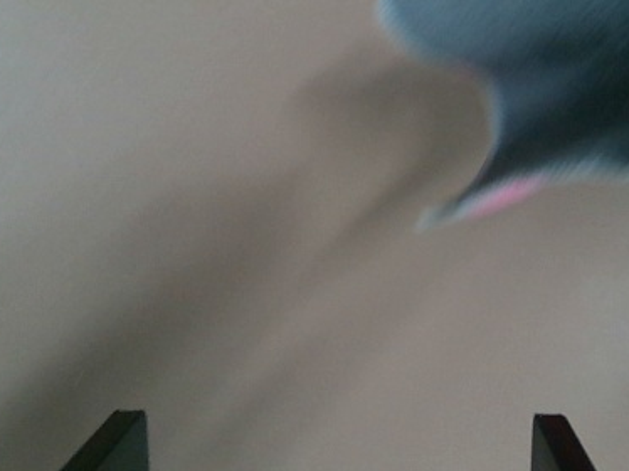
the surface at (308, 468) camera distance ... 39.4 centimetres.
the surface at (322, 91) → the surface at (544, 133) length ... 16.9 centimetres.
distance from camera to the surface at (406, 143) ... 41.4 centimetres.
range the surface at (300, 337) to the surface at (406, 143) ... 13.8 centimetres.
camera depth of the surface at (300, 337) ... 38.8 centimetres.
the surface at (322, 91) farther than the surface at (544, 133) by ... 13.8 centimetres.
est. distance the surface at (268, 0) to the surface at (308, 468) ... 27.2 centimetres.
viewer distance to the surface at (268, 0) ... 36.7 centimetres.
